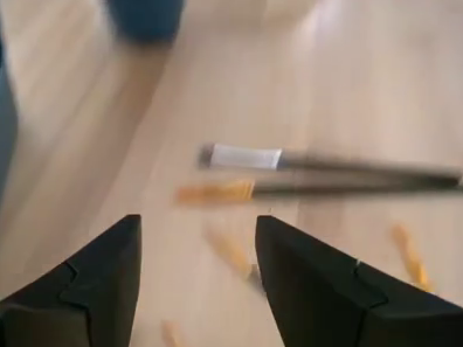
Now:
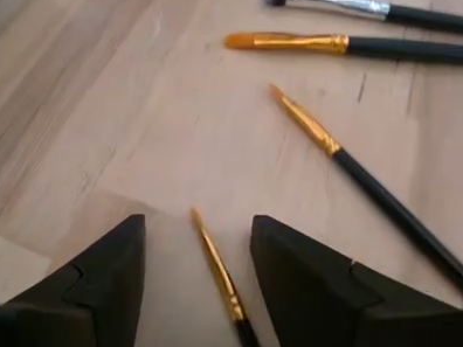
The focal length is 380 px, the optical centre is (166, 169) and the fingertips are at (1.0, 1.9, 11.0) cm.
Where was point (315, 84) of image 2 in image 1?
[235, 222]
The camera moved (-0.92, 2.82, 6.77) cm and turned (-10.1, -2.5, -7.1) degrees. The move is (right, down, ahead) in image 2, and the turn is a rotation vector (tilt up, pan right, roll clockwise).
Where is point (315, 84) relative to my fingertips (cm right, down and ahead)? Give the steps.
Match in image 1: (235, 222)
Lens distortion: small
Without the rotation = (235, 222) rotated by (10.1, 2.5, 7.1) degrees = (248, 164)
Parallax in y = 164 − 84 = 80 px
Pixels from centre = 164 − 169 = -5 px
Depth = (focal length × move down − pixels from centre × move ahead) ÷ parallax = (380 × 2.82 − (-5) × 6.77) ÷ 80 = (1071.6 − (-33.85)) ÷ 80 = 1105.45 ÷ 80 = 13.8 cm
Right of the camera = (x − centre x) × depth ÷ focal length = (315 − 166) × 13.8 ÷ 380 = 5.4 cm
Down from the camera = (y − centre y) × depth ÷ focal length = (84 − 169) × 13.8 ÷ 380 = -3.1 cm
Offset = (right, down, depth) − fingertips = (5.4, -3.1, 13.8) − (1.0, 1.9, 11.0) = (4.4, -5.0, 2.8) cm
Between the fingers? no
